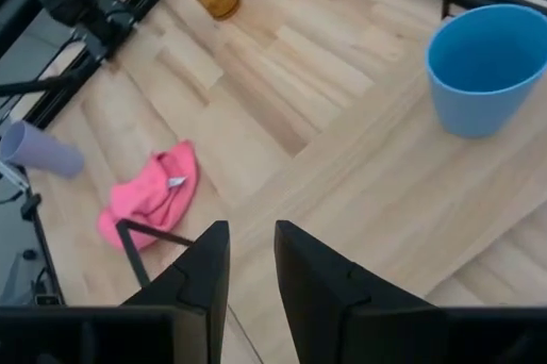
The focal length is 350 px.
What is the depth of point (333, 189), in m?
0.380
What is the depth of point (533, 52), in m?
0.260
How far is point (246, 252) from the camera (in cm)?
40.5
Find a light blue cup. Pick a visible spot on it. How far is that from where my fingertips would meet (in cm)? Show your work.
Where the fingertips would meet: pixel (258, 234), depth ≈ 10.9 cm
Light blue cup: pixel (493, 49), depth ≈ 29.0 cm
Ahead = object depth − fingertip depth = 29.0 − 10.9 = 18.1 cm
Right of the fingertips ≈ 21.8 cm
Down from the fingertips ≈ -12.6 cm
Straight-line distance = √(ahead² + right² + down²) = √(18.1² + 21.8² + (-12.6)²) = 31.0 cm
